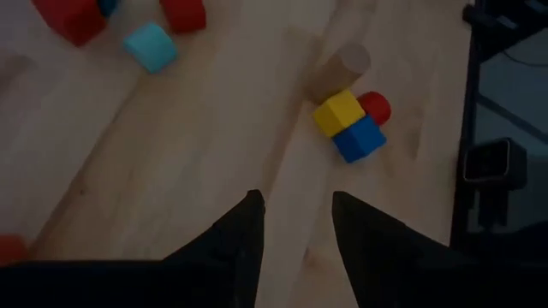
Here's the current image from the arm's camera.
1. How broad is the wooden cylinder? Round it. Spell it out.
Three centimetres.
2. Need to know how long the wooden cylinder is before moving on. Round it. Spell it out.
Seven centimetres.
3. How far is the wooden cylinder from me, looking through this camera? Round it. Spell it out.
Twenty-three centimetres.
